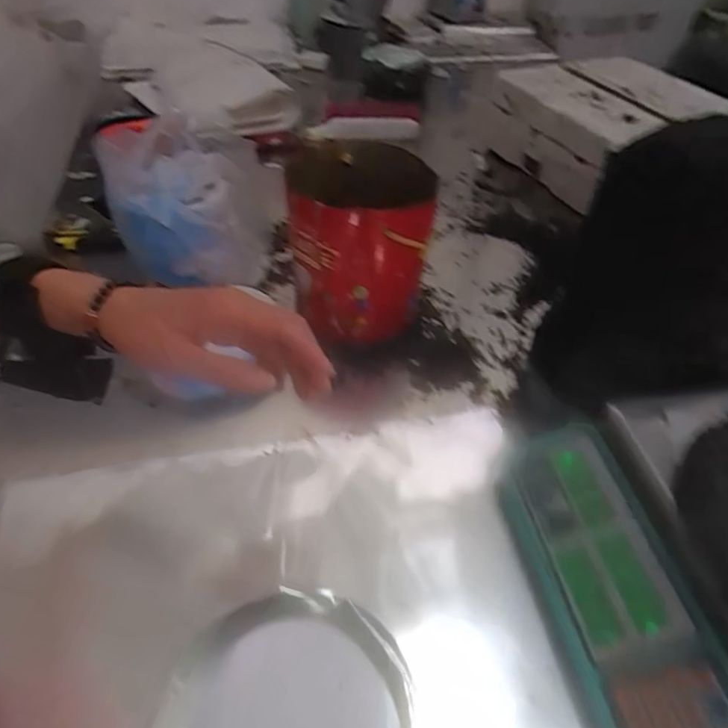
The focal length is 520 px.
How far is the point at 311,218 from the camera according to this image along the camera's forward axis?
0.539m

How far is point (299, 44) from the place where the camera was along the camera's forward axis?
1325mm

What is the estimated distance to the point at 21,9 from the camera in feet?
4.231

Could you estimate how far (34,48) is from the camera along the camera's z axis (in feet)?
4.414

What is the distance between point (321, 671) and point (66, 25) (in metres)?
1.587

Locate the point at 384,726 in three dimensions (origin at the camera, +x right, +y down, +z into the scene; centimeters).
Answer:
(1.3, 23.9, 33.8)

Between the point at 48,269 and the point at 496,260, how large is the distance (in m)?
0.595

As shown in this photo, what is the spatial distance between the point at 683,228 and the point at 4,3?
160.0 cm

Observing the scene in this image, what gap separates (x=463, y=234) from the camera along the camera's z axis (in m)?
0.799

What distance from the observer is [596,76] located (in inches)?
37.01

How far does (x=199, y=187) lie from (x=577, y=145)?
55.7 cm

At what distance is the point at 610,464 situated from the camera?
434 mm

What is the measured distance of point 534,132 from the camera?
87.6cm

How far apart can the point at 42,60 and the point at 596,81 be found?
4.431 ft

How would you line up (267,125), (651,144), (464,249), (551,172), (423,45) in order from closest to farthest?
(651,144) → (464,249) → (551,172) → (267,125) → (423,45)

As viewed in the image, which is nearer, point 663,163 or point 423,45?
point 663,163

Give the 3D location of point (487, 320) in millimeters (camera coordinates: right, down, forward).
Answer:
(163, -58, 689)

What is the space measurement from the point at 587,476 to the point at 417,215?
0.963ft

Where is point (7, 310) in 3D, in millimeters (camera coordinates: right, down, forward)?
(-224, -33, 326)

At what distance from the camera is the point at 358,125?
963mm

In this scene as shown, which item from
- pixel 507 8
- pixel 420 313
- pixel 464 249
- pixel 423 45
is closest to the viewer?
pixel 420 313

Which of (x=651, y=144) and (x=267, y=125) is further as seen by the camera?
(x=267, y=125)
